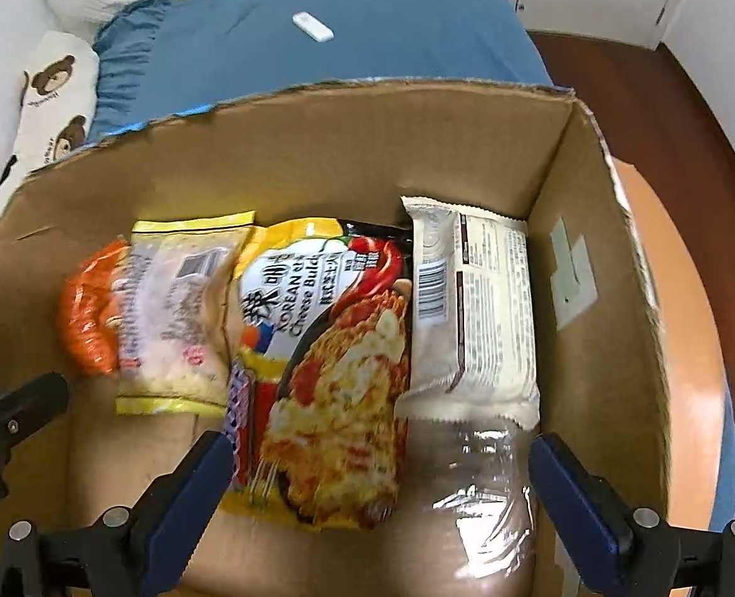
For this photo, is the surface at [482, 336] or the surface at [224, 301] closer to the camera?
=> The surface at [482, 336].
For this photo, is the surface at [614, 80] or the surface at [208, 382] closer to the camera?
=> The surface at [208, 382].
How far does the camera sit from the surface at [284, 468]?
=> 16 centimeters.
